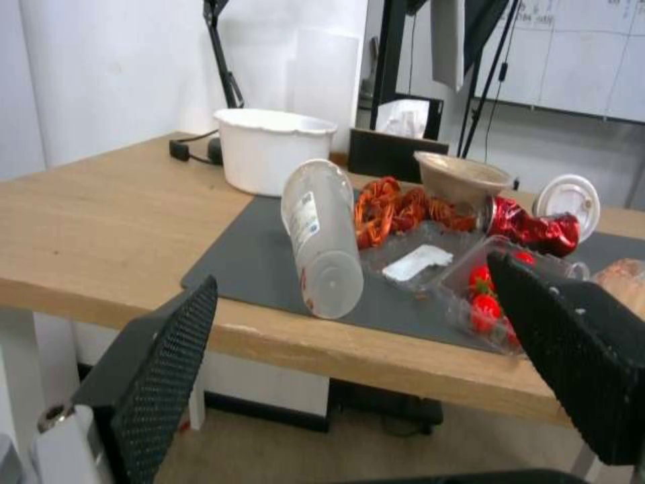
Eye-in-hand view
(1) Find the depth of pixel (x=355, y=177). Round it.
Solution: Approx. 73 centimeters
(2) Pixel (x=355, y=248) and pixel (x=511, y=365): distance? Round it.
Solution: Approx. 15 centimeters
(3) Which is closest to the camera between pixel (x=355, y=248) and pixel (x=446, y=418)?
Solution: Pixel (x=355, y=248)
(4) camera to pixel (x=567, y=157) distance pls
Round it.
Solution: Approx. 279 centimeters
